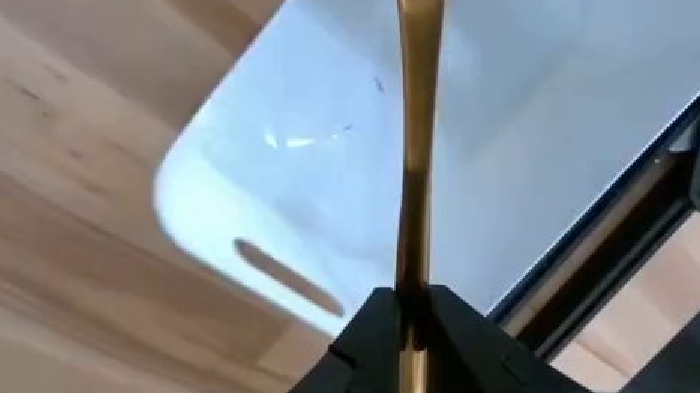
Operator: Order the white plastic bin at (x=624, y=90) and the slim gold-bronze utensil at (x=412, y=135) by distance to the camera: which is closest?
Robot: slim gold-bronze utensil
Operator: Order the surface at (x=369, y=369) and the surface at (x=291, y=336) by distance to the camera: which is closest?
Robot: surface at (x=369, y=369)
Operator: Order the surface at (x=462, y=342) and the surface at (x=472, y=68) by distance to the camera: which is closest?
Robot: surface at (x=462, y=342)
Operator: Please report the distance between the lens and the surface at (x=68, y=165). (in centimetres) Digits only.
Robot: 22.0
